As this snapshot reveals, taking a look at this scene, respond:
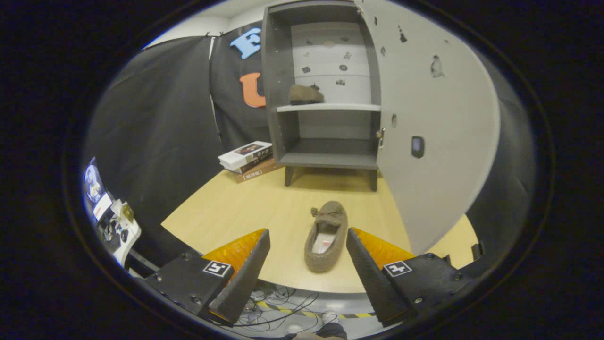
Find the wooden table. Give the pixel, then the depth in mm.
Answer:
(236, 213), 447 mm

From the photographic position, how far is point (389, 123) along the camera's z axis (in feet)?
1.120

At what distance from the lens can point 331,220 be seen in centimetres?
33.4

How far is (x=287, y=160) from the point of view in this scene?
1.735 ft

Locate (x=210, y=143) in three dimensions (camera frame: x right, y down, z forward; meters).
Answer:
(-0.683, -0.234, 0.910)

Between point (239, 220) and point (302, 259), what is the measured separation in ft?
0.794

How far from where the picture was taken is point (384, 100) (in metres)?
0.342

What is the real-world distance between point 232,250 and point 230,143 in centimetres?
107.0

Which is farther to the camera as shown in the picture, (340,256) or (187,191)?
(187,191)

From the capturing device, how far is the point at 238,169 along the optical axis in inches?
24.05

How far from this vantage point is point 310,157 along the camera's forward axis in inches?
21.32

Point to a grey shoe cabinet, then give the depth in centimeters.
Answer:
(283,84), 47.5 centimeters

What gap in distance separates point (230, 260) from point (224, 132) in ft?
3.656

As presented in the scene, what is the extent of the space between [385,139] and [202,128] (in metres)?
1.071

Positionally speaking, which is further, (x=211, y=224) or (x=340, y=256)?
(x=211, y=224)

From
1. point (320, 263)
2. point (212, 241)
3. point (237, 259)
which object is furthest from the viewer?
point (212, 241)

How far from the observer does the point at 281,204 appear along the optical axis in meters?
0.491

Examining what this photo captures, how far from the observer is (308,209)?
1.522 ft

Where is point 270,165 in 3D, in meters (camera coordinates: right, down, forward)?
(-0.169, -0.037, 0.695)
